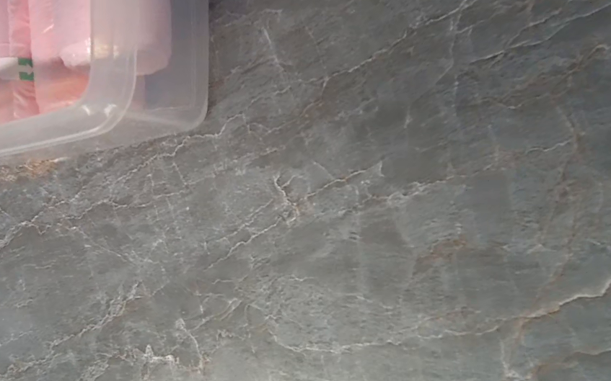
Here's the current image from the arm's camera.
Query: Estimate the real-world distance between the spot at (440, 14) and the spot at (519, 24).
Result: The distance is about 3.0 cm.
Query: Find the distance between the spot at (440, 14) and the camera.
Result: 21.7 cm.
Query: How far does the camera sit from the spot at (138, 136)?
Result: About 23.6 cm.
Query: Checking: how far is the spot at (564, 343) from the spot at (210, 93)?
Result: Best guess: 18.5 cm.
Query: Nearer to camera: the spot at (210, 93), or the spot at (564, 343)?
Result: The spot at (564, 343) is closest.
